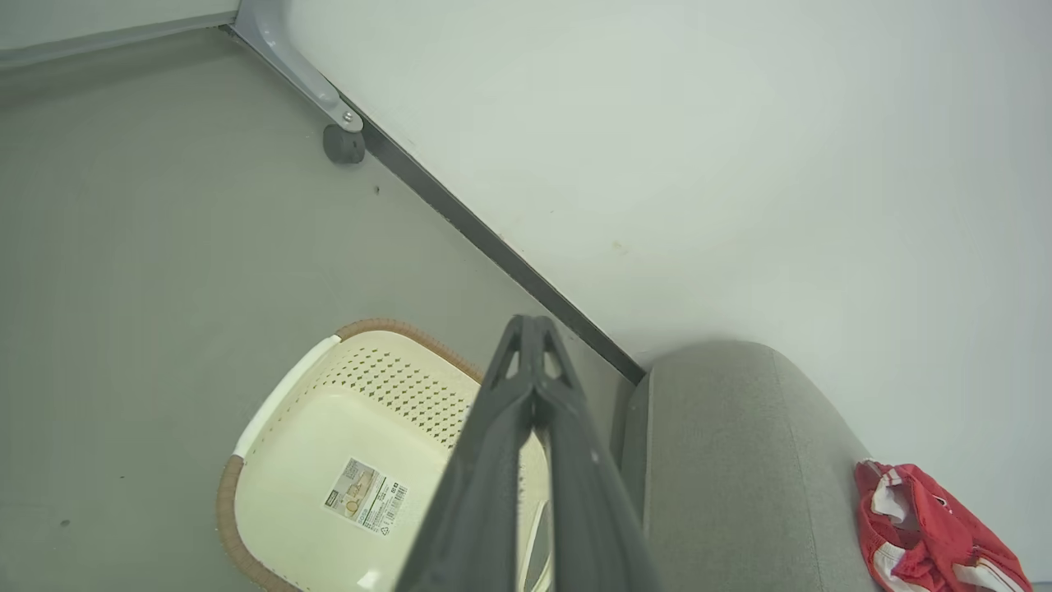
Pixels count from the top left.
What's the actual width across the sticker at column 366, row 496?
A) 4 centimetres
B) 8 centimetres
=> B)
Give me the range from the camera to the sticker at column 366, row 496.
A) 66 centimetres
B) 47 centimetres
=> B)
